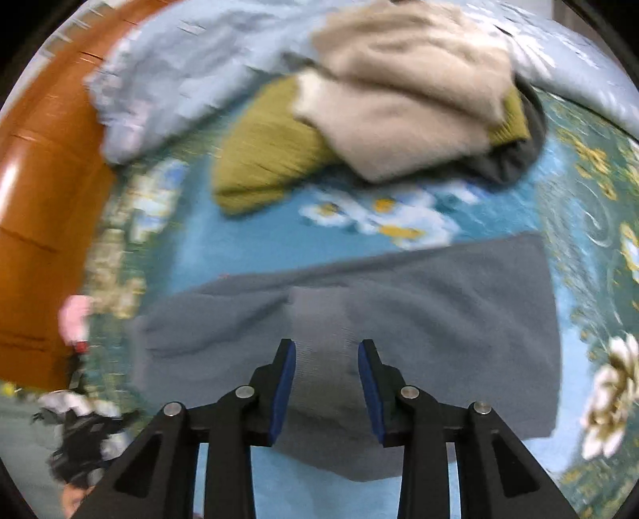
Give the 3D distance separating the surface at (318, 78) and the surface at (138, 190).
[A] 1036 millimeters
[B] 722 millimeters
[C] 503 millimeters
[C] 503 millimeters

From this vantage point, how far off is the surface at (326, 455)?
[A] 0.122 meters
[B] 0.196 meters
[B] 0.196 meters

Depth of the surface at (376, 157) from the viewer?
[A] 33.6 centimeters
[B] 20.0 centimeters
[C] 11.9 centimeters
[B] 20.0 centimeters

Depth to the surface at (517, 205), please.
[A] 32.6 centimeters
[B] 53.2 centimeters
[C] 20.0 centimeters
[C] 20.0 centimeters

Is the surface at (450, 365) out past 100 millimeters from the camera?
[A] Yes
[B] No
[A] Yes

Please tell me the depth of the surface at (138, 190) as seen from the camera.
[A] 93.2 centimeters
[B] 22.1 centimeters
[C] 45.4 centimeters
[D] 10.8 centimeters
[C] 45.4 centimeters

